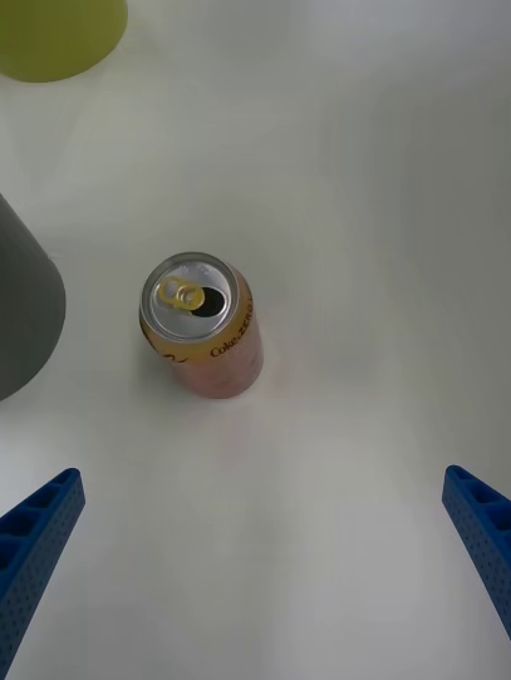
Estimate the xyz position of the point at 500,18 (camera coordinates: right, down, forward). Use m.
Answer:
(0.241, -0.317, 0.476)

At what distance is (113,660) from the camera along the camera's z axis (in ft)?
1.065

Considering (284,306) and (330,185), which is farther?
(330,185)

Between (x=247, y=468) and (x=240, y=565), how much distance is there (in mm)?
65

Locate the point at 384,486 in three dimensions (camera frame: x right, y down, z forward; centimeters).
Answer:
(9.1, 10.3, 34.5)

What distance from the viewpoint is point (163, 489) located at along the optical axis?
14.05 inches

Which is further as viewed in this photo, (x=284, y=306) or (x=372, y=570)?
(x=284, y=306)

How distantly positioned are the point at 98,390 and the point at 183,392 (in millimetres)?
67

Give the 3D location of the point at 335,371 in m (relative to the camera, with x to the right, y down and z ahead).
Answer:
(0.061, 0.024, 0.375)

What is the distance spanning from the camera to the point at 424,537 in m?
0.333

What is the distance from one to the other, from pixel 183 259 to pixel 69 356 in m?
0.173

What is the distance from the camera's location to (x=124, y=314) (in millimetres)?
404

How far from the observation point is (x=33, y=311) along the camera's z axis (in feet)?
1.178

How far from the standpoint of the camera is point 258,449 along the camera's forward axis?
361 millimetres

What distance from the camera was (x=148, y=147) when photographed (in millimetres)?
458

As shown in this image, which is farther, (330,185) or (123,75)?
(123,75)

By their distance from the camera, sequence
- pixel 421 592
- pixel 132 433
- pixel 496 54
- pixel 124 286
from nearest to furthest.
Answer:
pixel 421 592
pixel 132 433
pixel 124 286
pixel 496 54

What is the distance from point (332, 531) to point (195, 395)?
13.9cm

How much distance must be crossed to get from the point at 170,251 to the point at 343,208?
0.152 metres

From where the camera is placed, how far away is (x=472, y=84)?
0.452 m

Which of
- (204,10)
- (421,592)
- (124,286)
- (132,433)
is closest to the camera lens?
(421,592)

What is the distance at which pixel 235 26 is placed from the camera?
0.498m

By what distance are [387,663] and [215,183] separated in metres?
0.388
